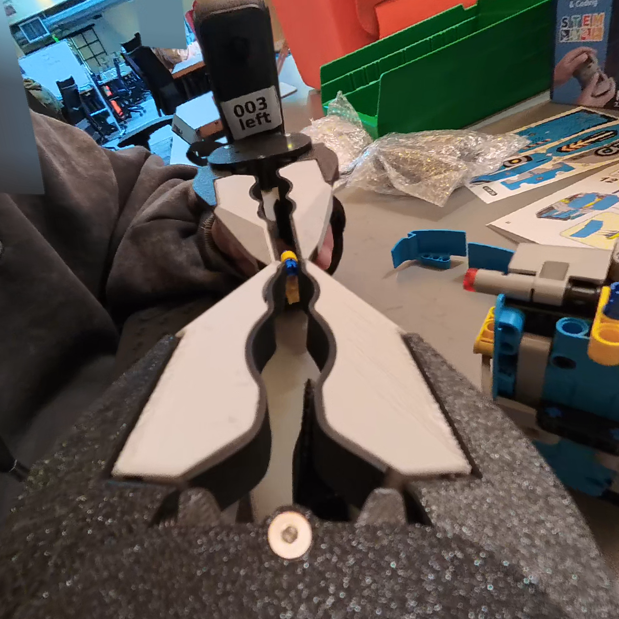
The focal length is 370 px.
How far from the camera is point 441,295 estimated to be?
276 millimetres

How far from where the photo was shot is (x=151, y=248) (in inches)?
13.30

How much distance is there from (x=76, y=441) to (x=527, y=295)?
0.401ft

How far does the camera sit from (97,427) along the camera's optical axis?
7.0 centimetres

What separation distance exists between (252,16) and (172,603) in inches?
10.17

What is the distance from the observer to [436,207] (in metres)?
0.366

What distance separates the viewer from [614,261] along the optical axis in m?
0.109

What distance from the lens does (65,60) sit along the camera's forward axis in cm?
445.4

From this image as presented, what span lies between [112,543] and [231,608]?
0.022 metres

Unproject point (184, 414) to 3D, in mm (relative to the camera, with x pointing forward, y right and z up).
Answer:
(73, -25, -21)

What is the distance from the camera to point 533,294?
0.370 ft

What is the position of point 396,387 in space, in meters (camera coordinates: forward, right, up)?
(0.081, 0.019, -0.017)

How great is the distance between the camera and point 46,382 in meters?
0.305

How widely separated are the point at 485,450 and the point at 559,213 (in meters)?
0.297

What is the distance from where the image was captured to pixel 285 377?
0.263m

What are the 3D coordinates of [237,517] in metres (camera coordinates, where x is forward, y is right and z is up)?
(0.189, -0.037, -0.107)

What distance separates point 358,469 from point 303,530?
19 millimetres
